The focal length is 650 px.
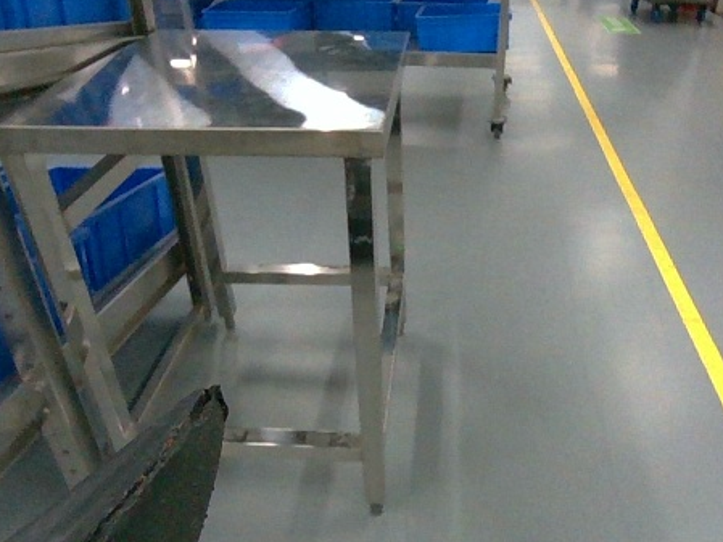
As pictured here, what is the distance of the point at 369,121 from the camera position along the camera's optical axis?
0.865 m

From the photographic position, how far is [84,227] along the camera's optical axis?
1366mm

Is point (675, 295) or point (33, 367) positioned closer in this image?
point (33, 367)

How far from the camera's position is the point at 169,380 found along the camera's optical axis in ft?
5.345

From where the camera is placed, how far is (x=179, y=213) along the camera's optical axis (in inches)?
63.21

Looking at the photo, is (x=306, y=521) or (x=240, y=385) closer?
(x=306, y=521)

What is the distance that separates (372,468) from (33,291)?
0.624m

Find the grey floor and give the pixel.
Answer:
(572, 391)

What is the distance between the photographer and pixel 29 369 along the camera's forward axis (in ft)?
3.513

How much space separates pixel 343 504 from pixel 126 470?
127.4cm

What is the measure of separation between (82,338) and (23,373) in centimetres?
10.2

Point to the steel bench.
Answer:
[218,102]

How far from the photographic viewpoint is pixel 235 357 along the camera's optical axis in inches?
66.56

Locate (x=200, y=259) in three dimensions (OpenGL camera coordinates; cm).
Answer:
(-40.3, 2.9, -167.6)

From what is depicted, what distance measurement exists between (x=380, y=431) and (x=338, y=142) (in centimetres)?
53.2

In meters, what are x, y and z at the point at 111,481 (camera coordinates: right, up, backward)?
(-0.029, -0.025, -0.080)

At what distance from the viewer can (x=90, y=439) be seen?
1.200m

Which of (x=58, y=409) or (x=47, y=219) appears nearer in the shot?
(x=47, y=219)

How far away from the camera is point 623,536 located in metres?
1.168
